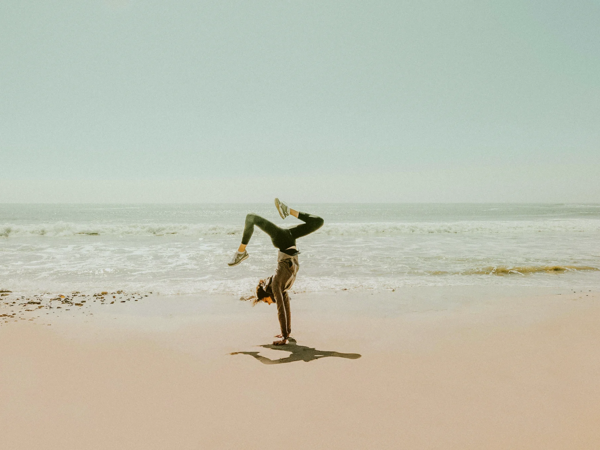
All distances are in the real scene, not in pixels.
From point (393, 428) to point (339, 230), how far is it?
956 inches

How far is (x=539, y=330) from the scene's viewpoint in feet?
17.7

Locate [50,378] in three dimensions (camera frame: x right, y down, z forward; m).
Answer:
(-2.43, 1.50, 3.45)

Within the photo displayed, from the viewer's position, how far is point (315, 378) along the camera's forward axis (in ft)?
11.8

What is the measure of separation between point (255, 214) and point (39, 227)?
92.7ft

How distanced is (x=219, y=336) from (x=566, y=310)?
19.0 ft

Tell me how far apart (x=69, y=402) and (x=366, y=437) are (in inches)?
95.4

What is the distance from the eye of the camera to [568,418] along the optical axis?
301cm

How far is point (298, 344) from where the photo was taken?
480cm

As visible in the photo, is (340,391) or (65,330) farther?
(65,330)

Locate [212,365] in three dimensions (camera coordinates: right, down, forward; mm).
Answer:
(-945, 1498, 3920)

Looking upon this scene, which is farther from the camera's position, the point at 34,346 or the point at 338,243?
the point at 338,243

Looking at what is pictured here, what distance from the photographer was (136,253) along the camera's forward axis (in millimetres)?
15053

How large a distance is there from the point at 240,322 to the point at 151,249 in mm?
12202

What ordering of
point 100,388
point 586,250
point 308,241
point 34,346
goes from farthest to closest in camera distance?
point 308,241
point 586,250
point 34,346
point 100,388

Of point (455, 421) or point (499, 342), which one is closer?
point (455, 421)

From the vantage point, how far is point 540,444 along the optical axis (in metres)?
2.68

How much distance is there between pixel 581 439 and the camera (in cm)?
275

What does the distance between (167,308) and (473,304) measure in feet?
18.6

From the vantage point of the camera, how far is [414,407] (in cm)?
308

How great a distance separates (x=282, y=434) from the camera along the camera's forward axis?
8.80ft

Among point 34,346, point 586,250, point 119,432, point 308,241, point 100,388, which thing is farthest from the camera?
point 308,241

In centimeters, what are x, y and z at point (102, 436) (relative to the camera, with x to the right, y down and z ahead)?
(-141, 151, 257)
